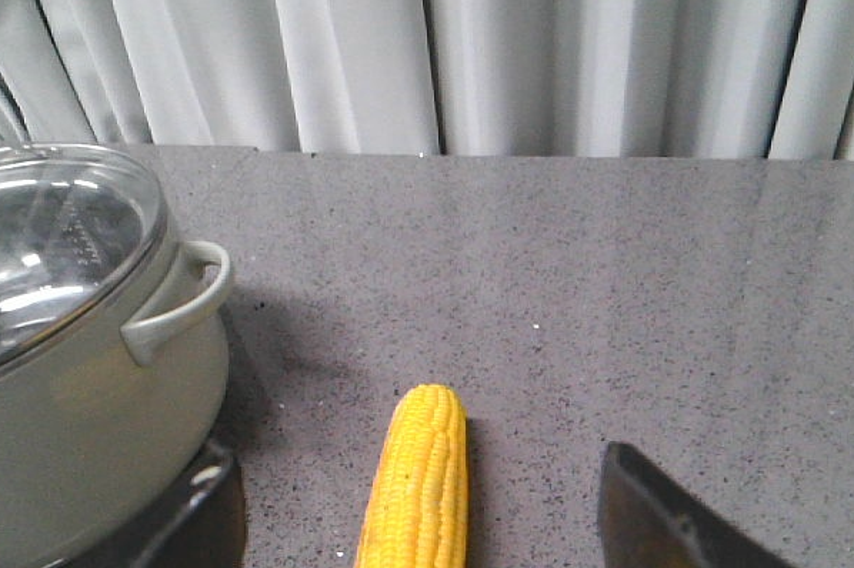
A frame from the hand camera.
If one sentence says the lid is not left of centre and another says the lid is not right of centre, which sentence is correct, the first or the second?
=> The second.
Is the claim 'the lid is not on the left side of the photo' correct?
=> No.
